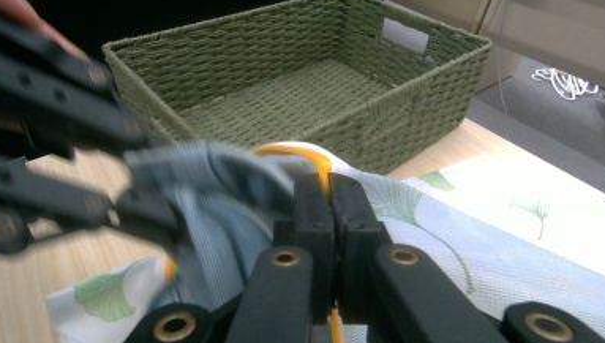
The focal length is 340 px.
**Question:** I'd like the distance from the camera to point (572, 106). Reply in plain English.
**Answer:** The depth of point (572, 106) is 72.1 in.

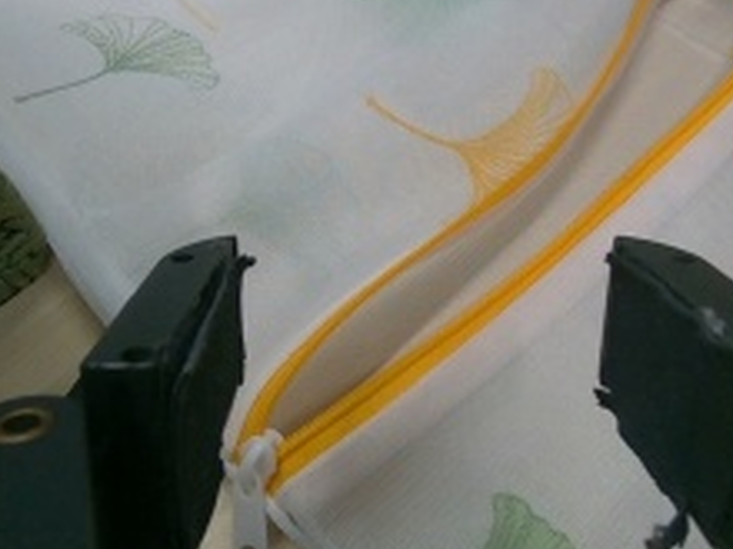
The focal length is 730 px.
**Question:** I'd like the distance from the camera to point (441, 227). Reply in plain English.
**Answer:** The depth of point (441, 227) is 7.2 in.

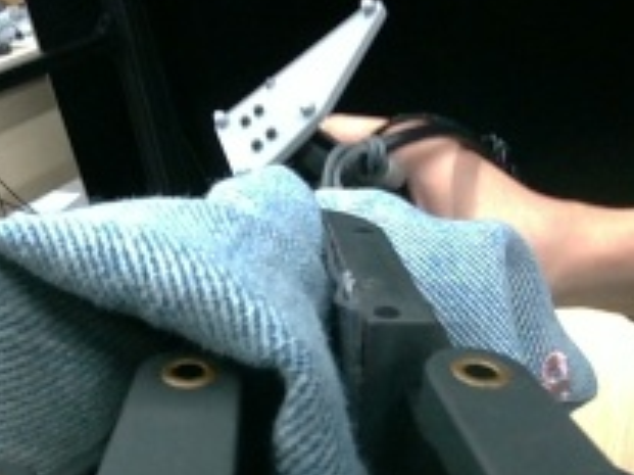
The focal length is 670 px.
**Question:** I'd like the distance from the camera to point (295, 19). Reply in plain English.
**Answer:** The depth of point (295, 19) is 51.8 in.

